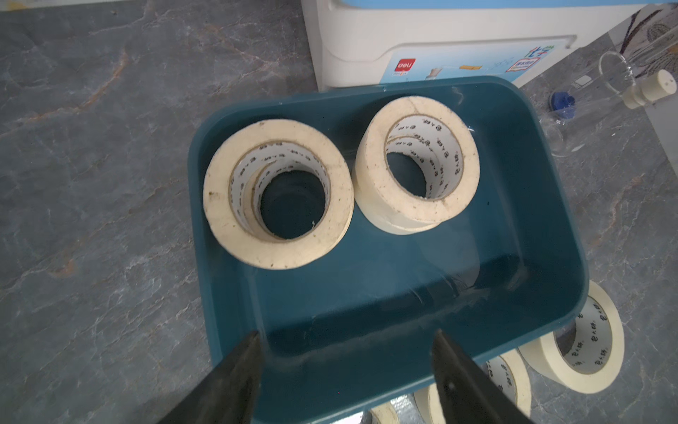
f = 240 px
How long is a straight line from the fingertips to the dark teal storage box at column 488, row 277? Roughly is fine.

26 cm

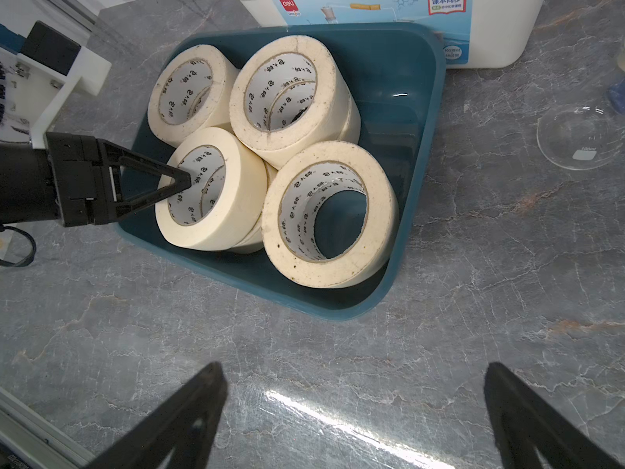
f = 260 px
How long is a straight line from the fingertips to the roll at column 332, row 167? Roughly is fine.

17 cm

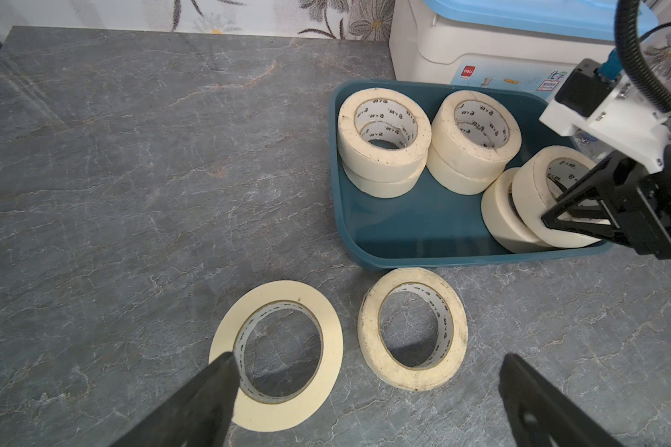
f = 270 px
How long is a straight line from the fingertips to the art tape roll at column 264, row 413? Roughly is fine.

18 cm

